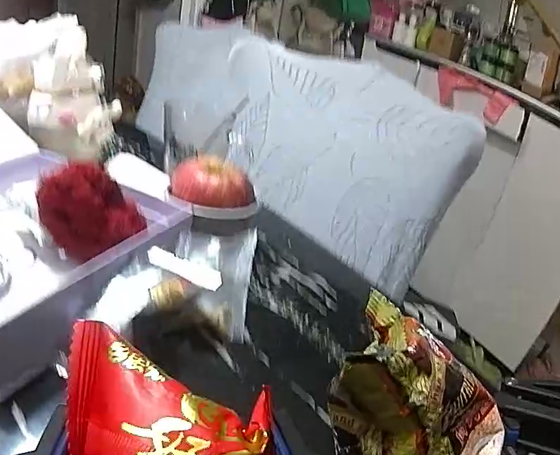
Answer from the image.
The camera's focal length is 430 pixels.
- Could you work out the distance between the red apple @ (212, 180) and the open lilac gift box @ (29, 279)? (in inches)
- Best guess: 7.3in.
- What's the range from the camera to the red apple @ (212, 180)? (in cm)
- 39.3cm.
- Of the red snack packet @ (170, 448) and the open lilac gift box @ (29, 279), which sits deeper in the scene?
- Probably the open lilac gift box.
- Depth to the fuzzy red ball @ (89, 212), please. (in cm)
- The camera is 32.7cm from the fuzzy red ball @ (89, 212).
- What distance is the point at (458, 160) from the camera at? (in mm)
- 528mm from the camera.
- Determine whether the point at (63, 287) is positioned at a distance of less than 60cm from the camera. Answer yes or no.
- Yes
